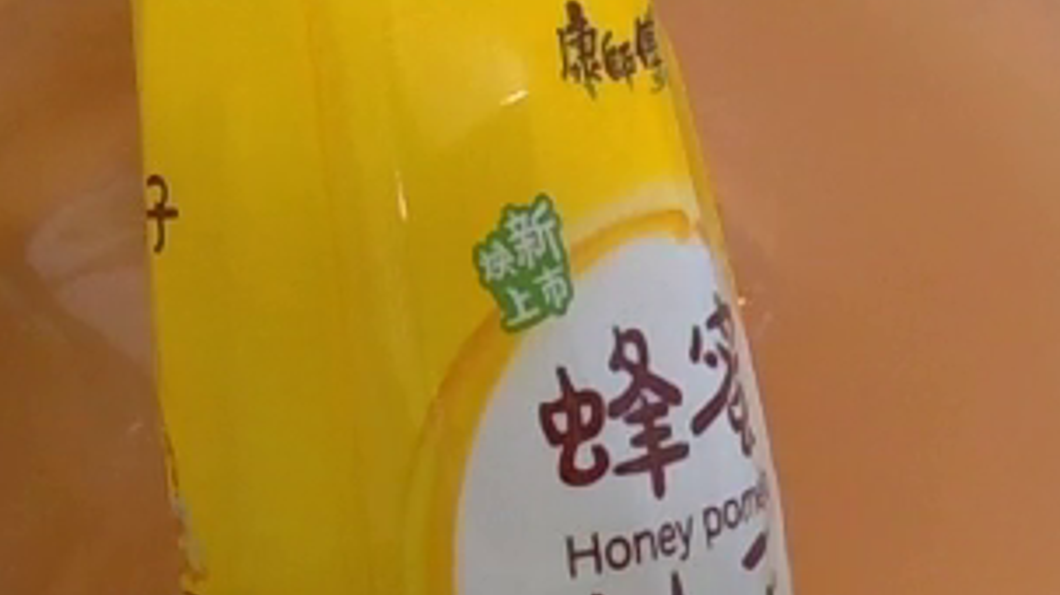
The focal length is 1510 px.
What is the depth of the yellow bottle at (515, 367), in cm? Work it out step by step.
Actual size ~ 5.1 cm
Edge pixels: (161, 407), (738, 342)
Size in the image = sqrt((738 - 161)**2 + (407 - 342)**2) = 581 px
Distance = focal length * actual size / size in the image = 1510 * 5.1 / 581 = 13.3 cm
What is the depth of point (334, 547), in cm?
12.3
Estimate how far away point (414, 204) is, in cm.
12.0
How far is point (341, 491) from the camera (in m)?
0.122
